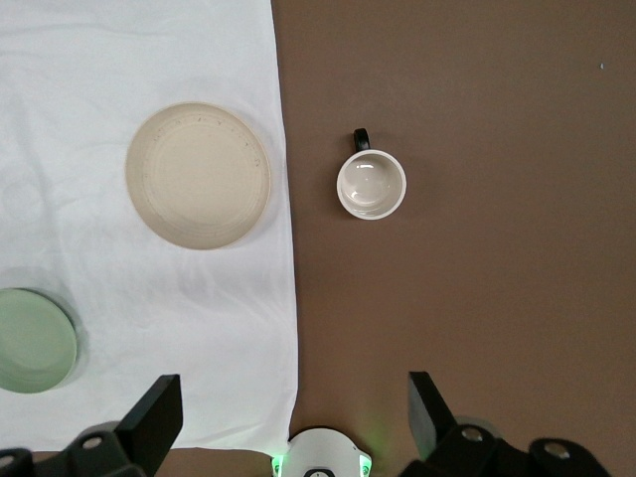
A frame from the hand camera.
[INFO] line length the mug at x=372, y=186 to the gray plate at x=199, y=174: 27 cm
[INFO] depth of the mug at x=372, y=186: 61 cm
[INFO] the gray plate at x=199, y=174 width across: 23 cm
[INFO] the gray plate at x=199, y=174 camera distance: 60 cm
